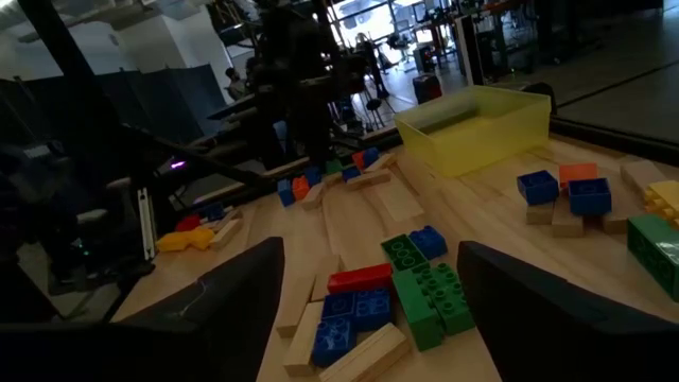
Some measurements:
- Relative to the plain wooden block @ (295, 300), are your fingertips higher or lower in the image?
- higher
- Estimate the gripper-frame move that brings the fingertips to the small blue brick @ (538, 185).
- right: 0.193 metres / down: 0.063 metres / forward: 0.245 metres
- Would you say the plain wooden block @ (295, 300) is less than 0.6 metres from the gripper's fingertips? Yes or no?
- yes
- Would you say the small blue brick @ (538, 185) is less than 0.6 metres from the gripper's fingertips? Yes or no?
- yes
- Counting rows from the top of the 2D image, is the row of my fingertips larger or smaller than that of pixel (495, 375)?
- smaller
